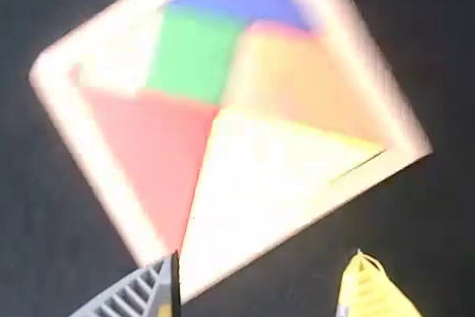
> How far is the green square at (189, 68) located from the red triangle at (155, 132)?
0.031 m
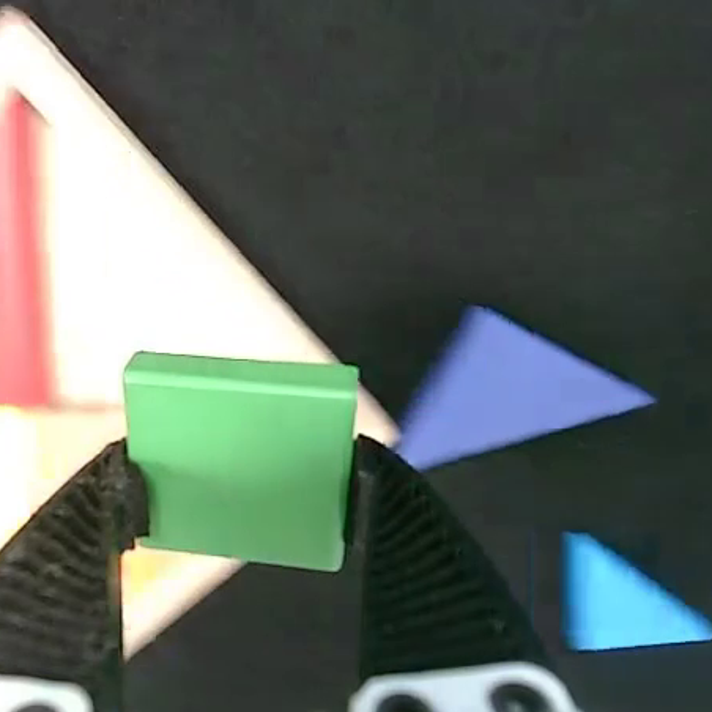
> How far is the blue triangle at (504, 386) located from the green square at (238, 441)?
0.088 m
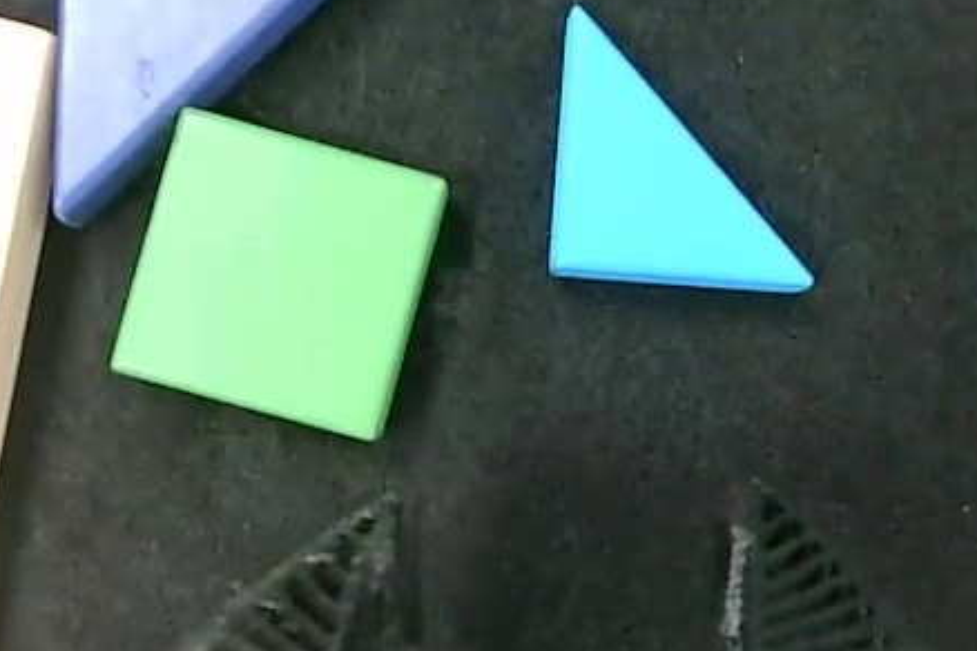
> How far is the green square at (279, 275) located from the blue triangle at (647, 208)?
0.050 m
